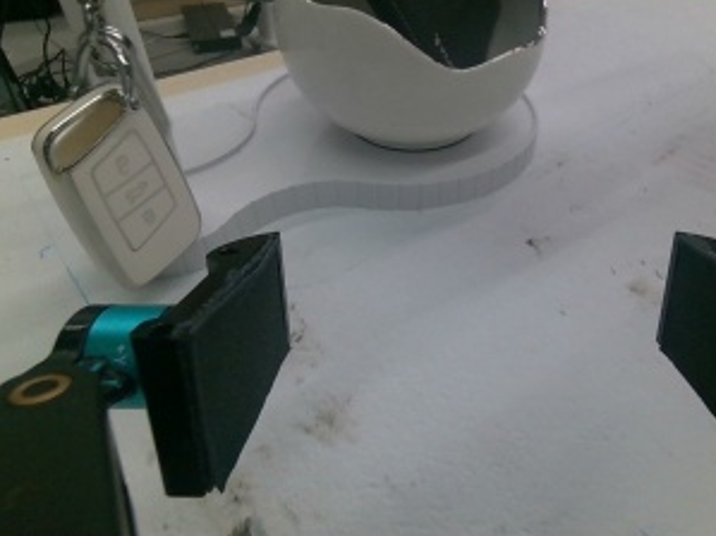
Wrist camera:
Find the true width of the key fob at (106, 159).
That'd be about 4.3 cm.
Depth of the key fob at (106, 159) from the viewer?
Maybe 17.8 cm.
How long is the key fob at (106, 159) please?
Roughly 6.6 cm at its longest.
